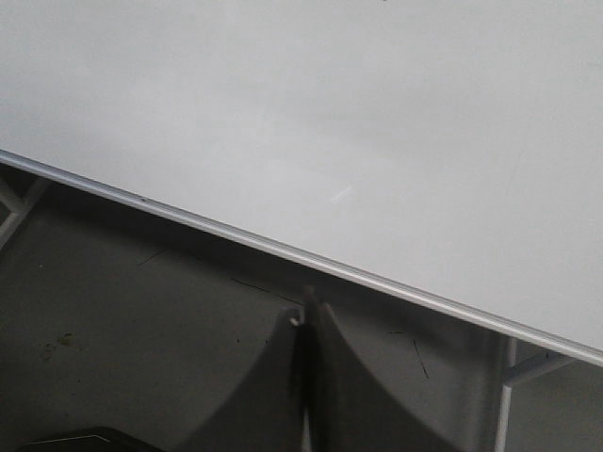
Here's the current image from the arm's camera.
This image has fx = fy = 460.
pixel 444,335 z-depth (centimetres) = 115.1
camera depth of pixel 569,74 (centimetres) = 34.7
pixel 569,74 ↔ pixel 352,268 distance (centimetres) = 25.6
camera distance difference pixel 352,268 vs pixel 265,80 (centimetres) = 6.7
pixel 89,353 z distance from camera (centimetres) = 110.8
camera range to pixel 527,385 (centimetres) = 108.5
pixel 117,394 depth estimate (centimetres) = 106.3
